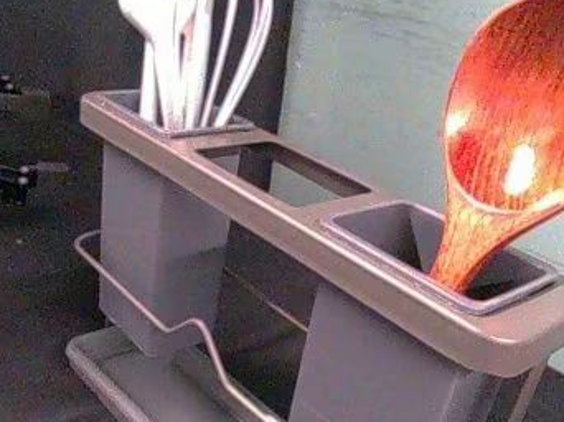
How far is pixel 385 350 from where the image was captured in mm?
209

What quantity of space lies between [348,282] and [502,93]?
3.20 inches

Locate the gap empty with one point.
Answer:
(287, 185)

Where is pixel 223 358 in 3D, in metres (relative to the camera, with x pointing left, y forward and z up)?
(0.037, 0.402, -0.093)

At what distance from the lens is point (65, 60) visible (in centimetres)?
87.6

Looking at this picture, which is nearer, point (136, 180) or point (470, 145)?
point (470, 145)

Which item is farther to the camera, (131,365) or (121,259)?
(131,365)

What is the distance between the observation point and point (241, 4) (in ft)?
3.040

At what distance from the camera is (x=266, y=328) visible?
1.453ft

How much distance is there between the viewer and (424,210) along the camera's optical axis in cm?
24.4

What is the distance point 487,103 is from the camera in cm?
22.4

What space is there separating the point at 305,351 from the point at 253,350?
0.606ft

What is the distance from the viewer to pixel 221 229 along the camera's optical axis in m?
0.319

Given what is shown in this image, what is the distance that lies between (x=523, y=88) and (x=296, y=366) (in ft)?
0.803

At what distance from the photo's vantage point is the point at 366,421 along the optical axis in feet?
0.722

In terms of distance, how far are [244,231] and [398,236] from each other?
0.342 m

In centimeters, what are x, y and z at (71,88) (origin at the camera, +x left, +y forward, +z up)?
(29.1, 89.5, 16.9)

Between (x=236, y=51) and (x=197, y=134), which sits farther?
(x=236, y=51)
